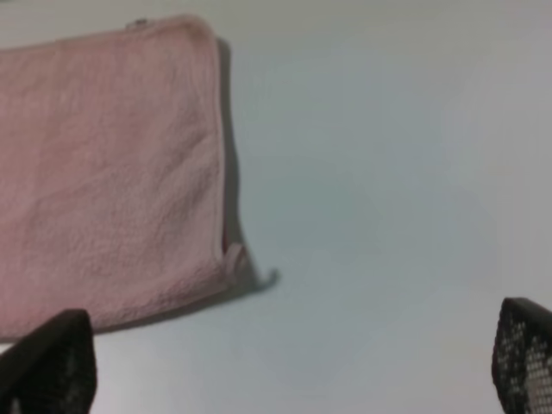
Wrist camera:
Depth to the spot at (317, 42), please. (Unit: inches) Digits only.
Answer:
20.8
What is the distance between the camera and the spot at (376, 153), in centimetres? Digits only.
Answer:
44.7
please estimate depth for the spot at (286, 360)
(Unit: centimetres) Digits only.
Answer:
36.2
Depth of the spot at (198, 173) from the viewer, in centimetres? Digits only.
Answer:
43.1
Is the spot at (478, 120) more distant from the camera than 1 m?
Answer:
no
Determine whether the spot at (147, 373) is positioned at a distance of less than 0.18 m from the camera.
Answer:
no
